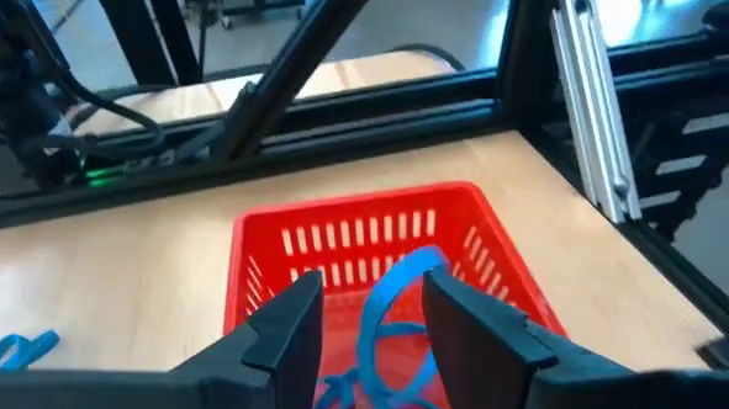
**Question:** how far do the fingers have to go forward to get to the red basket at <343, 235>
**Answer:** 93 millimetres.

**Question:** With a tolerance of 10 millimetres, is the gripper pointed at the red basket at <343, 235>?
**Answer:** no

